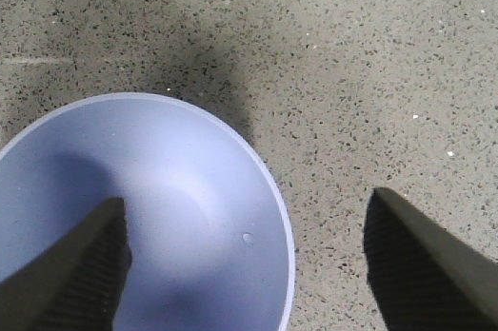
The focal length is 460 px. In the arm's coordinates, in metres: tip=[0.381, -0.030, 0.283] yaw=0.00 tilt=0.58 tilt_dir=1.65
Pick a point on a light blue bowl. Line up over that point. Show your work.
Light blue bowl: at (210, 277)
Where the gripper would land: (263, 217)
Offset right in the picture ≈ -0.031 m
Offset up in the picture ≈ -0.031 m
Picture right, in the arm's axes = (cos(yaw), sin(yaw)) = (cos(0.00), sin(0.00)) = (1.000, 0.000)
Picture up, in the arm's axes = (-sin(yaw), cos(yaw)) = (0.000, 1.000)
Move = offset right × picture right + offset up × picture up = -0.031 × (1.000, 0.000) + (-0.031) × (0.000, 1.000) = (-0.031, -0.031) m
Target = tip + move = (0.381, -0.030) + (-0.031, -0.031) = (0.350, -0.061) m
Distance to move = √((-0.031)² + (-0.031)²) = 0.044 m
Already lined up (within 0.02 m)? 0.044 ≥ 0.02, so no
